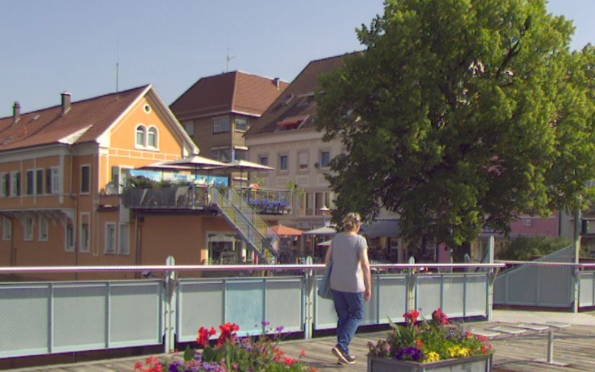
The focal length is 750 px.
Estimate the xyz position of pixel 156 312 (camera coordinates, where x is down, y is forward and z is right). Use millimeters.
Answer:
(1412, 8648, -1628)

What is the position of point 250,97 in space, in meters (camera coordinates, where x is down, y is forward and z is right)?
(-8.81, 79.37, -4.83)

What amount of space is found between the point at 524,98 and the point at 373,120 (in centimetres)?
599

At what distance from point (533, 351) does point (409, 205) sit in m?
20.1

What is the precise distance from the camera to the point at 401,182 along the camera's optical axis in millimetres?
35568

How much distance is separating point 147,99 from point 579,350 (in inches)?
1820

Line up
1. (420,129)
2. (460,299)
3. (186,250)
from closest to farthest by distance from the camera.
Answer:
(460,299) < (420,129) < (186,250)

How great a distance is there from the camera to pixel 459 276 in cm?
1273

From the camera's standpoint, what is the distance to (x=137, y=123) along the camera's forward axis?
172ft

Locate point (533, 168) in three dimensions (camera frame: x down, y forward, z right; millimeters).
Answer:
(-596, 28676, 8981)

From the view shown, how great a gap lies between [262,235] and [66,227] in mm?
19964

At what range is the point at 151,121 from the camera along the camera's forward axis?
5321cm

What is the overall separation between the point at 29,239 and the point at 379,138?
3632 cm

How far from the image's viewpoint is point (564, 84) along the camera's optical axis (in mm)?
30044

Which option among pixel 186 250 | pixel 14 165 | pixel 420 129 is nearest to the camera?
pixel 420 129

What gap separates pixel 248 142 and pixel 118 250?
2063 centimetres

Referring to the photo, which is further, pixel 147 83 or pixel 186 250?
pixel 147 83

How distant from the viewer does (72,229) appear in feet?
170

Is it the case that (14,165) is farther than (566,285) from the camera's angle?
Yes

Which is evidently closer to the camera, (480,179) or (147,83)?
(480,179)

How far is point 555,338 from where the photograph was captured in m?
10.8

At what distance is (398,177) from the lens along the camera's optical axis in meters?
34.2

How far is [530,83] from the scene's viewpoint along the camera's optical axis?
2897 cm
